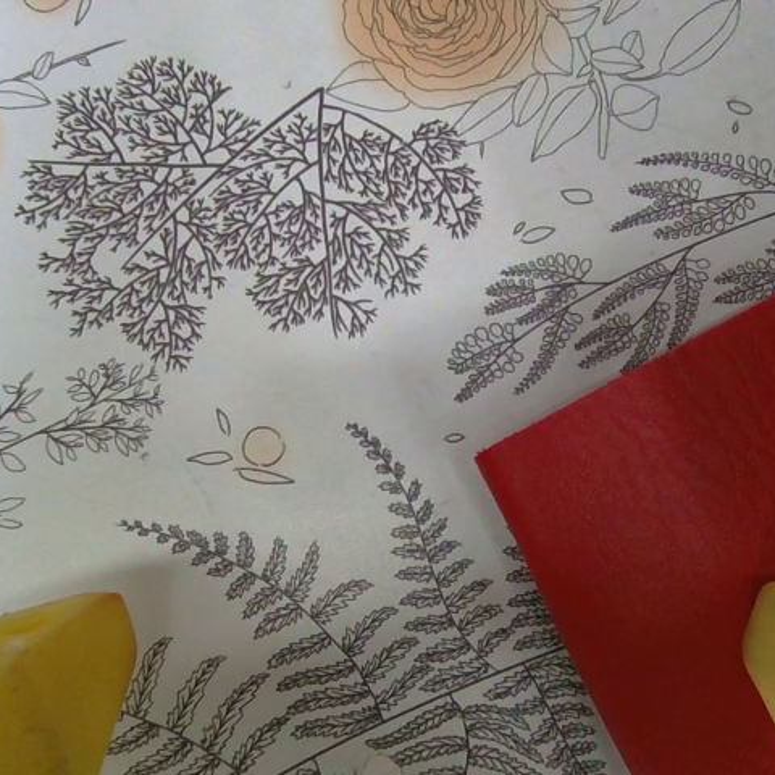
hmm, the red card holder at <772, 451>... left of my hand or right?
right

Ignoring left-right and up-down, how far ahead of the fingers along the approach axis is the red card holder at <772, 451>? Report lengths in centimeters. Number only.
1.3

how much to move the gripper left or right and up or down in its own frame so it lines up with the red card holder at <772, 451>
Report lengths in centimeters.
5.0 to the right, then 2.1 up

